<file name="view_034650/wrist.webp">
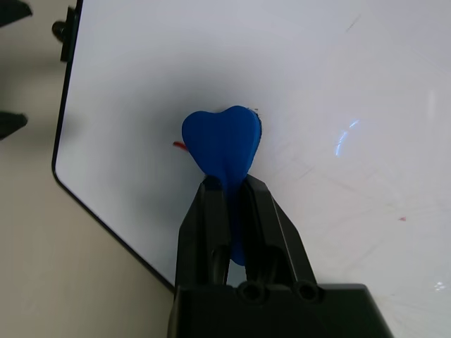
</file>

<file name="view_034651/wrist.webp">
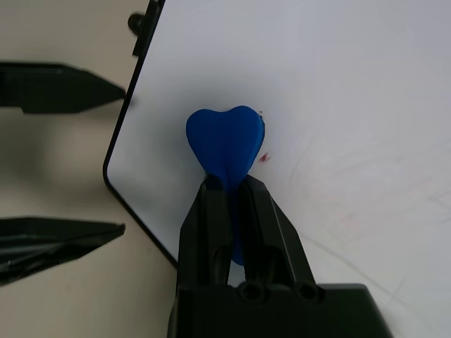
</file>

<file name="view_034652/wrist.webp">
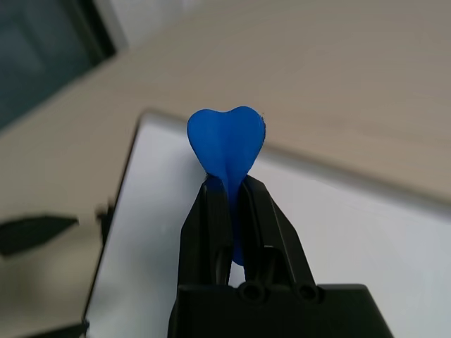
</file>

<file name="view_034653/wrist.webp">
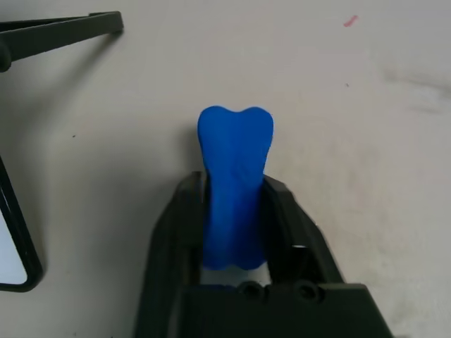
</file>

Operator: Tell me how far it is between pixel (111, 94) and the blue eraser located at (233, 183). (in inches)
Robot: 4.1
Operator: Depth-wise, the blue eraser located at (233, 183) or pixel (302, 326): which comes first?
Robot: pixel (302, 326)
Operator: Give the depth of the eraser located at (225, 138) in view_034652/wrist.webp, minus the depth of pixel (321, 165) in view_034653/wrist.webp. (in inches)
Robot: -1.0
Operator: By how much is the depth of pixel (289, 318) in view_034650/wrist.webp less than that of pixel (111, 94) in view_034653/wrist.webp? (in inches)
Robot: 4.3
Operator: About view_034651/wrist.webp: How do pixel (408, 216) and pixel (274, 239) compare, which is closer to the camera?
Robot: pixel (274, 239)
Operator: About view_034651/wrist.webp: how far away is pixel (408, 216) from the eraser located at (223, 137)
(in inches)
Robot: 3.6
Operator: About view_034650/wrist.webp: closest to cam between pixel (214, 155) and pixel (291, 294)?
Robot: pixel (291, 294)
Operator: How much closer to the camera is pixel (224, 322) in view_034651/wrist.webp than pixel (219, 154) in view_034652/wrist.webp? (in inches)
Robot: 2.3
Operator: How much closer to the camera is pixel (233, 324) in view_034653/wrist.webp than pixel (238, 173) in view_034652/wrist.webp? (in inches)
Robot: 2.3
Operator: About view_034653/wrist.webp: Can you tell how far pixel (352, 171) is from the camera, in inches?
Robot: 5.6
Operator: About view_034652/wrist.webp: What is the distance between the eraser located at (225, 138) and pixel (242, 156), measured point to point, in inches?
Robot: 0.4
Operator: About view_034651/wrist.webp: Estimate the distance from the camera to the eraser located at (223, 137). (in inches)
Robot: 4.8
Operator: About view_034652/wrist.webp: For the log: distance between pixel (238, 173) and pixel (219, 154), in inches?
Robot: 0.5
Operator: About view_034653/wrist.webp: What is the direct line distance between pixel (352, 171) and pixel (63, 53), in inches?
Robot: 7.6
